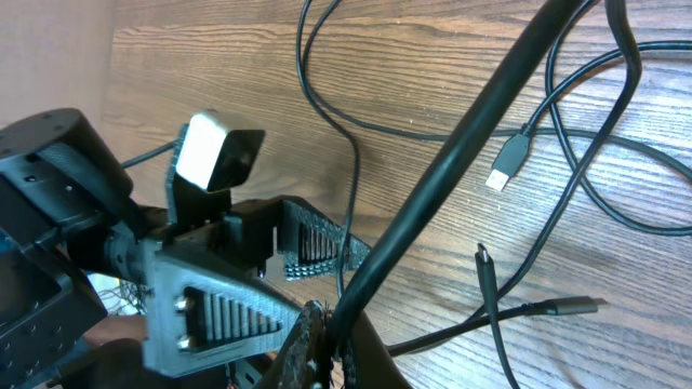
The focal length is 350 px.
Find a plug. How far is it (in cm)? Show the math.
Position in the image: (510, 158)
Opposite edges: (492, 187), (526, 134)
Span in pixels = √((526 - 492)² + (187 - 134)²) = 63 px
Actual span ≈ 4.2 cm
Depth = focal length · actual span / span in pixels = 350 · 4.2 / 63 = 23.3 cm
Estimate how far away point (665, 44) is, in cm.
19.4
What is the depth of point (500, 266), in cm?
24.7
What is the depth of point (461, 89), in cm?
26.6
